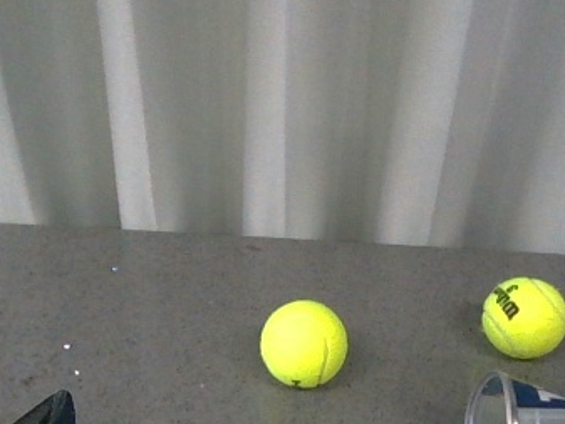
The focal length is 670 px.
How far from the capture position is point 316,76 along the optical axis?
0.660 metres

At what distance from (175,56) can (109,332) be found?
0.273m

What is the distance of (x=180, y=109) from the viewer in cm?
69.0

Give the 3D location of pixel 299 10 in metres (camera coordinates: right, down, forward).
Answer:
(0.015, -0.179, 0.622)

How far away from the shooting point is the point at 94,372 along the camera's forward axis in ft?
1.716

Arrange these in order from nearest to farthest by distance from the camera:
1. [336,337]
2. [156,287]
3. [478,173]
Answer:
1. [336,337]
2. [156,287]
3. [478,173]

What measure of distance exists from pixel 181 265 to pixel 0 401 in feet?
0.789

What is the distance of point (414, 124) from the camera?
0.677 m

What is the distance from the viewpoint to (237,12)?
642mm

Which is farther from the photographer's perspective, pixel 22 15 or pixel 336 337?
pixel 22 15

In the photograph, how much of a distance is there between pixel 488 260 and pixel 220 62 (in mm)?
350

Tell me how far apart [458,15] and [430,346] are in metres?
0.298

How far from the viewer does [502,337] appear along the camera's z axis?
21.50 inches

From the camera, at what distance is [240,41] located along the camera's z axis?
65.3 centimetres

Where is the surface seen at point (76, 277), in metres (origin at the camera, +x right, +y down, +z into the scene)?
(-0.203, 0.065, 0.654)

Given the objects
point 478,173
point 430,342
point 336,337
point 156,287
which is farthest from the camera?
point 478,173

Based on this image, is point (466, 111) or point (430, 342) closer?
point (430, 342)

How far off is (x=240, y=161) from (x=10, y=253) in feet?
0.840

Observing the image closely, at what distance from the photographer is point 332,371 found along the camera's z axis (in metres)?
0.504

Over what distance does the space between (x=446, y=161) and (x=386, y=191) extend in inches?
2.78

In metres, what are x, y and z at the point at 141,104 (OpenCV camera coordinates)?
(-0.137, -0.103, 0.663)

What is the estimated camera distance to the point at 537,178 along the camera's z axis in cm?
71.5

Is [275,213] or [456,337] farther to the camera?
[275,213]
